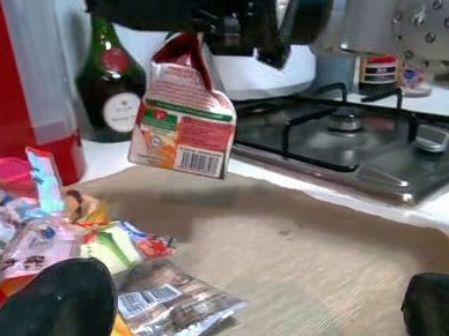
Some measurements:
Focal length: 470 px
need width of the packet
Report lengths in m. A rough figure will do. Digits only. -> 0.06
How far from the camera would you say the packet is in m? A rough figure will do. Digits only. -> 0.29
